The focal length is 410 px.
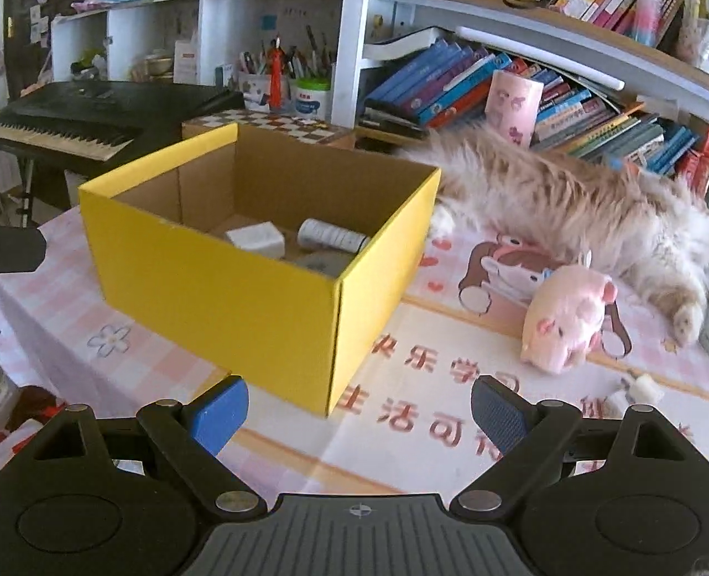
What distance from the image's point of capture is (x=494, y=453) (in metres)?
0.263

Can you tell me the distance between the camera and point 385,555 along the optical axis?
0.045 metres

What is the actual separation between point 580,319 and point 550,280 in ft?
0.166

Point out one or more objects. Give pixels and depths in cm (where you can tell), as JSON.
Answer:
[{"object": "pink plush pig", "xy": [566, 319], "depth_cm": 30.9}, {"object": "small white bottle", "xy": [329, 236], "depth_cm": 40.9}, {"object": "fluffy cat", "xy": [566, 197], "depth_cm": 46.1}, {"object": "white block", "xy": [256, 241]}]

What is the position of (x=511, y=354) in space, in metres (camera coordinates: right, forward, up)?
(0.140, 0.347, -0.060)

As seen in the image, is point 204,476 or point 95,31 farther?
point 95,31

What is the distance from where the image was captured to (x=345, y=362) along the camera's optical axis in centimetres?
26.7

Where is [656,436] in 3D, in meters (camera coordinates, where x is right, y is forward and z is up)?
(0.065, 0.067, -0.032)

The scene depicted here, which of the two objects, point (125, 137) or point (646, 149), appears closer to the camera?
point (646, 149)

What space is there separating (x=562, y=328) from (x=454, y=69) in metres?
0.553

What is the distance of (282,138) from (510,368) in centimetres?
31.8

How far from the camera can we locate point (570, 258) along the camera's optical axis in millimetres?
485

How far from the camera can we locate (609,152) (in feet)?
1.992

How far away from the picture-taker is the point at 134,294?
0.300m

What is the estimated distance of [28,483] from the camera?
0.047 meters

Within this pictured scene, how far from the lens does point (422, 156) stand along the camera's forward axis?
552 millimetres

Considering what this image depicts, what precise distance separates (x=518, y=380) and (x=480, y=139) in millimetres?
350

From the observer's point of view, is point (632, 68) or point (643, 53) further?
point (632, 68)
